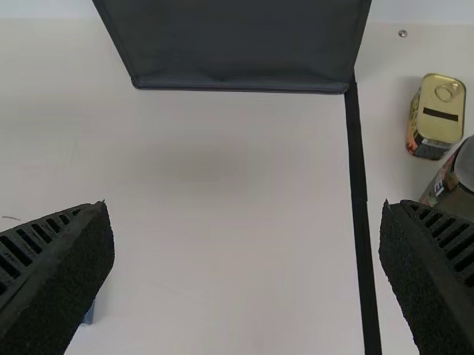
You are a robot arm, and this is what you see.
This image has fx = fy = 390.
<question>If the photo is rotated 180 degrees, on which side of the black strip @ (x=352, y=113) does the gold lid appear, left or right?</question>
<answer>left</answer>
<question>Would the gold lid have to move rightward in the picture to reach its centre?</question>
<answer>no</answer>
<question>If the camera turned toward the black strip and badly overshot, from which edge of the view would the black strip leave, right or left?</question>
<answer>left</answer>
